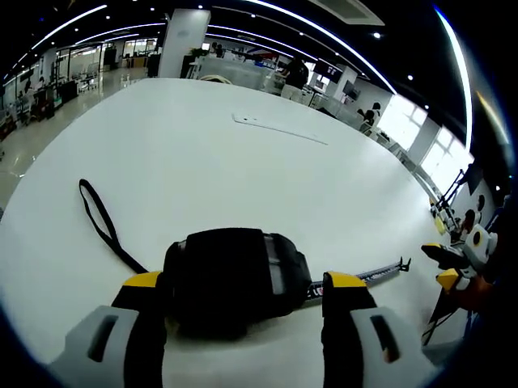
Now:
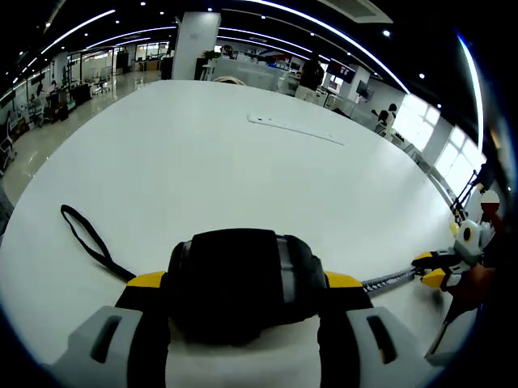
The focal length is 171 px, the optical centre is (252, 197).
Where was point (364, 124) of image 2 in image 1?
[349, 123]
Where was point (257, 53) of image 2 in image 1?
[245, 51]
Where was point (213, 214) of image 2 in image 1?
[201, 213]
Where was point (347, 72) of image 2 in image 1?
[334, 72]
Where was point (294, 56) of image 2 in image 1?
[281, 55]
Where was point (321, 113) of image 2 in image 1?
[307, 112]
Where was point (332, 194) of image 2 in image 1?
[316, 192]
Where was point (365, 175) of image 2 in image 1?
[349, 174]
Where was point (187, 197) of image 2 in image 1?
[175, 197]
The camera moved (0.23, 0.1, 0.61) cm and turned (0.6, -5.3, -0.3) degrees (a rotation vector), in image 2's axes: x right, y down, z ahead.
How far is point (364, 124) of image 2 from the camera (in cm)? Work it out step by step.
Match in image 1: (349, 123)
Lens distortion: too large to triangulate
Estimated depth ≈ 143.5 cm
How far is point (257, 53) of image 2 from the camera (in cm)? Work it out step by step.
Match in image 1: (245, 51)
Lens distortion: too large to triangulate
Estimated depth ≈ 423.3 cm
